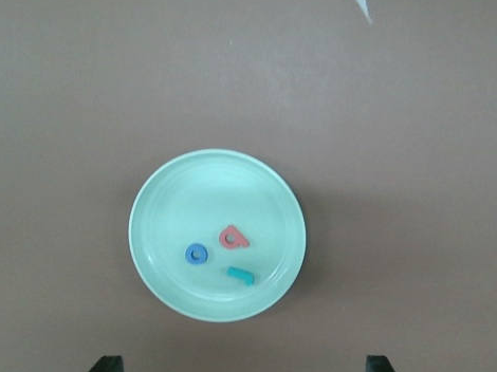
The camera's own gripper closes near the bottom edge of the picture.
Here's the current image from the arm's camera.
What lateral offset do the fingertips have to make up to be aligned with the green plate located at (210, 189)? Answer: 0.060 meters to the left
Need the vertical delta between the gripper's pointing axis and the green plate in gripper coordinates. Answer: 0.058 meters up
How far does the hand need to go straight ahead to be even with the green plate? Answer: 0.312 meters
